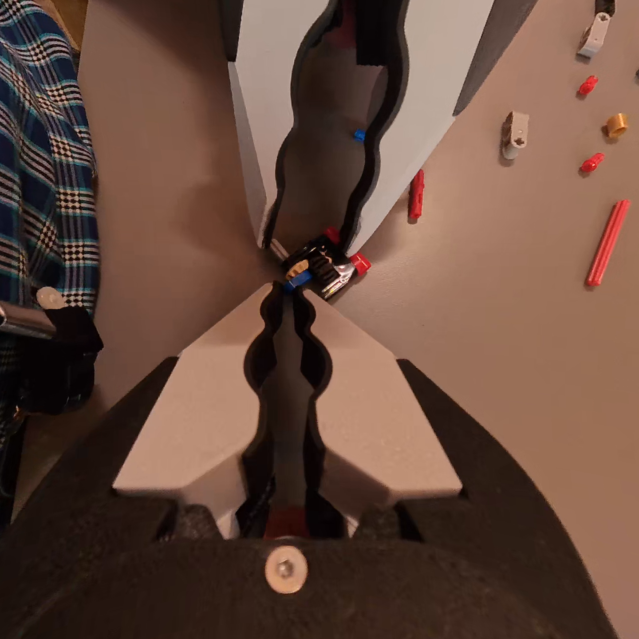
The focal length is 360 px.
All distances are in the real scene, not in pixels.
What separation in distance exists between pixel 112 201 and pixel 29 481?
0.122 metres

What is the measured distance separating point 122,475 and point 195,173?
14.6cm

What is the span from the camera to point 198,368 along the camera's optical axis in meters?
0.088

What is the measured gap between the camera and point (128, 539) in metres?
0.053

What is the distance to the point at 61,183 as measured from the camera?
133mm

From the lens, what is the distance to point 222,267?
0.516 ft

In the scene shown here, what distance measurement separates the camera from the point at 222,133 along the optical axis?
17.4 centimetres

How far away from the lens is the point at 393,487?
2.56 inches

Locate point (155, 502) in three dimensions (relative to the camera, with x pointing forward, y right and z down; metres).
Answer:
(0.059, -0.029, 0.032)

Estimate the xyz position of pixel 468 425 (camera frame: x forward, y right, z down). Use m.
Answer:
(0.079, 0.031, 0.023)

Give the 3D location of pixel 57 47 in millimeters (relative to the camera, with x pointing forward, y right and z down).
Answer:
(153, -120, -123)

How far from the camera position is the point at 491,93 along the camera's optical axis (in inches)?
7.72

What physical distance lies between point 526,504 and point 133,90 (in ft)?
0.743

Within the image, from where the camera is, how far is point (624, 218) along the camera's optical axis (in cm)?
18.4

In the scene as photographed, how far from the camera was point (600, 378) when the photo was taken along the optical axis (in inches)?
6.40

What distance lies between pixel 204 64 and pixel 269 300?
0.147 metres

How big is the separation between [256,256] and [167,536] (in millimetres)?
122
